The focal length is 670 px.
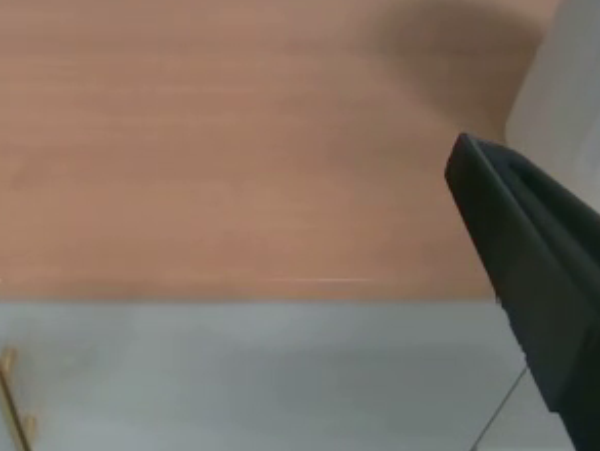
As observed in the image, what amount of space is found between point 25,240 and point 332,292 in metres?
0.18

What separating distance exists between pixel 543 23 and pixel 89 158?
0.41 m

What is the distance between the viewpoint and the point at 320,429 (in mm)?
519

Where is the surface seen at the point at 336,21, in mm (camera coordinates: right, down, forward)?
(30, -177, 577)

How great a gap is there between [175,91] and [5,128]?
0.419 feet

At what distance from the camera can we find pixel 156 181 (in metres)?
0.41

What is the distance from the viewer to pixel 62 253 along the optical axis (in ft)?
1.18

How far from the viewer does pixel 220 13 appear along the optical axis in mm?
566

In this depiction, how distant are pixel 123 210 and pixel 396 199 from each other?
168 mm

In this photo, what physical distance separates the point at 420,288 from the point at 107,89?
10.33 inches

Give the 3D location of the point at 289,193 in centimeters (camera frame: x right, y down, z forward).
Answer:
(-0.8, -2.0, 41.8)

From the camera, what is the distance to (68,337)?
0.37 m

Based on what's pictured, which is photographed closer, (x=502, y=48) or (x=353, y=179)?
(x=353, y=179)

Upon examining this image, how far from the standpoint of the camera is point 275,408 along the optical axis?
0.48 m

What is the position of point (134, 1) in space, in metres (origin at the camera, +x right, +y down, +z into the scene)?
(-0.148, -0.203, 0.566)

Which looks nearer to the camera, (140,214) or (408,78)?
(140,214)

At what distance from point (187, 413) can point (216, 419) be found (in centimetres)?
2.3

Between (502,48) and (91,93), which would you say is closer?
(91,93)

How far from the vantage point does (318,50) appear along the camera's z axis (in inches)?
21.23

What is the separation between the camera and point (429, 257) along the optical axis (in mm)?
397

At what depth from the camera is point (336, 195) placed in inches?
16.63
